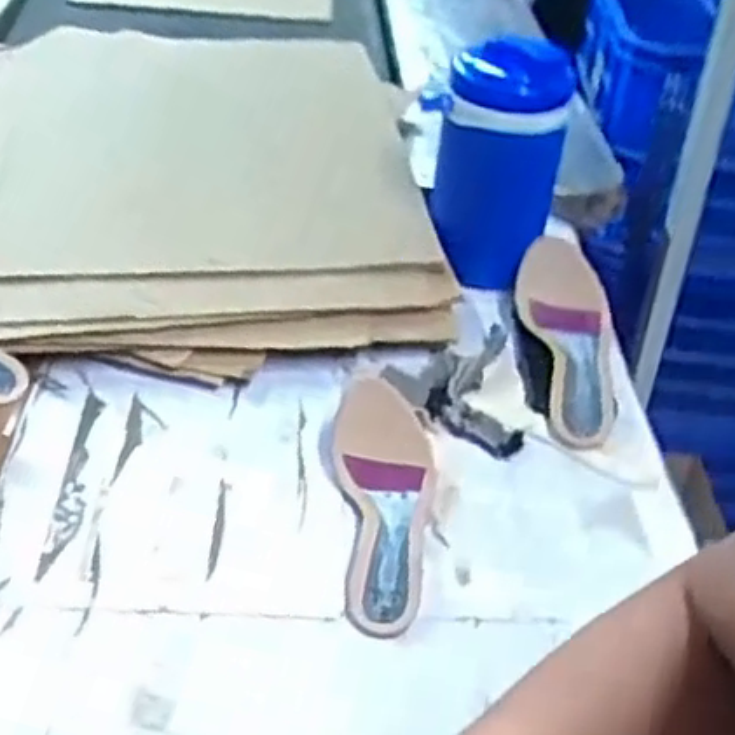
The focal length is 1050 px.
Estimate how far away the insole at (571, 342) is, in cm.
97.3
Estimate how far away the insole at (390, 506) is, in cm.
80.9
